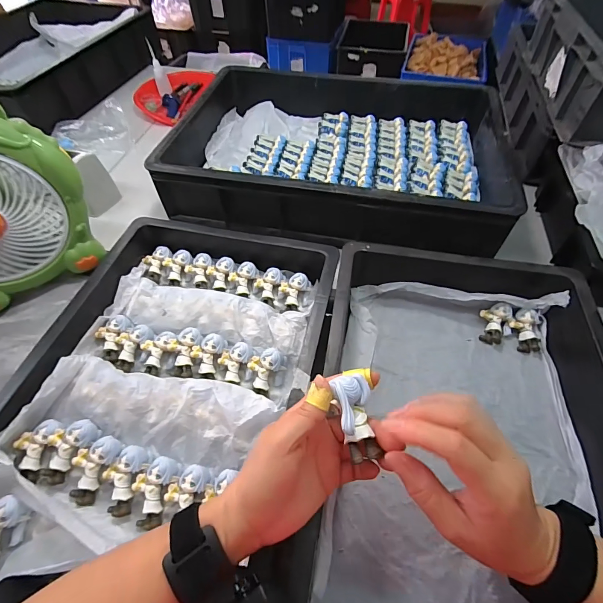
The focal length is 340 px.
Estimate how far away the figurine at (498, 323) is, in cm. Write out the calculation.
Endpoints: (497, 303), (497, 344)
True span ≈ 5.9 cm
Span in pixels = 344 − 303 = 41 px
Depth = focal length × true span / span in pixels = 340 × 5.9 / 41 = 48.9 cm
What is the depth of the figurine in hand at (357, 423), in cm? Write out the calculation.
Endpoints: (348, 371), (365, 460)
True span ≈ 6.7 cm
Span in pixels = √((365 − 348)² + (460 − 371)²) = 91 px
Depth = focal length × true span / span in pixels = 340 × 6.7 / 91 = 25.0 cm
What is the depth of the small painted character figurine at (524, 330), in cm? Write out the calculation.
Endpoints: (525, 308), (526, 353)
True span ≈ 6.2 cm
Span in pixels = √((526 − 525)² + (353 − 308)²) = 45 px
Depth = focal length × true span / span in pixels = 340 × 6.2 / 45 = 46.8 cm
